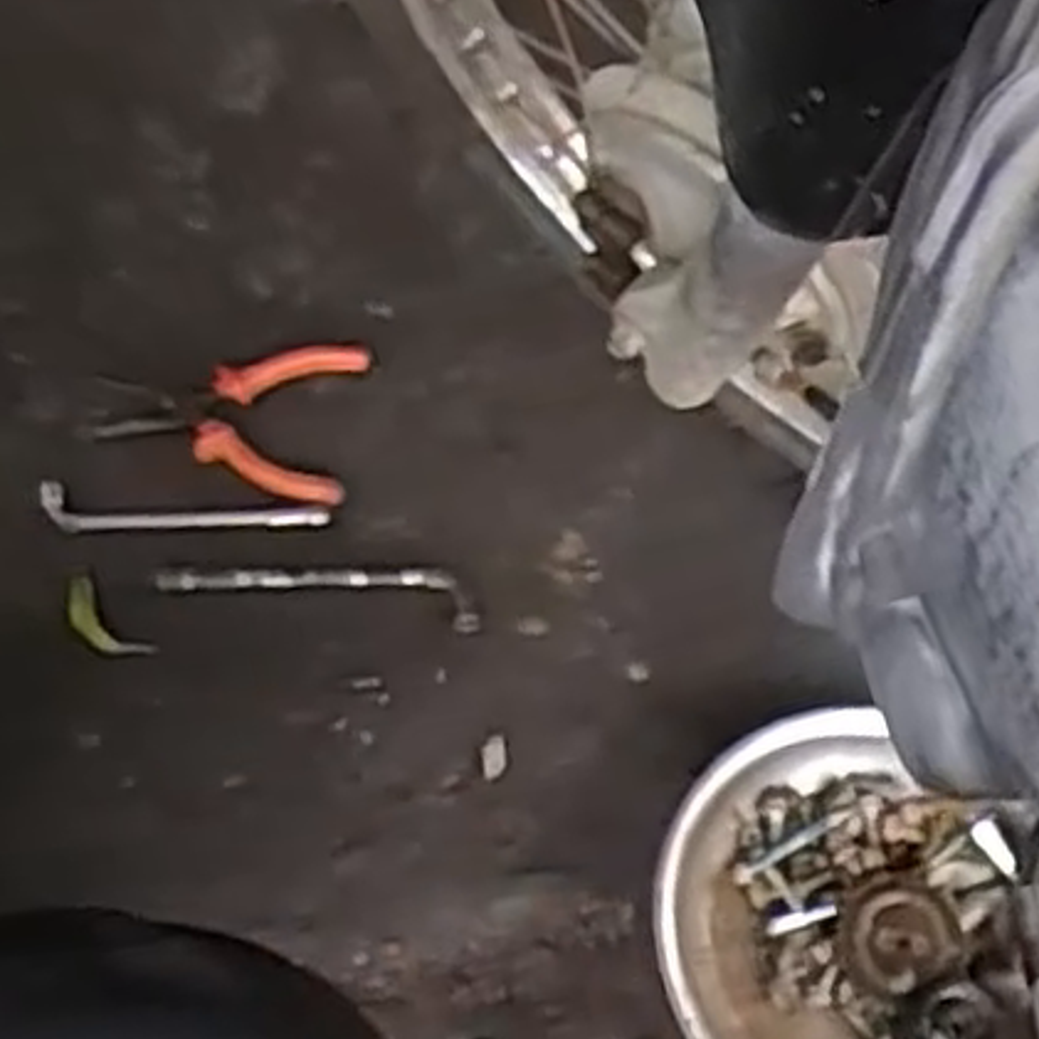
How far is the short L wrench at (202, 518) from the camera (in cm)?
88.0
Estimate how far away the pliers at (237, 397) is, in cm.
91.9
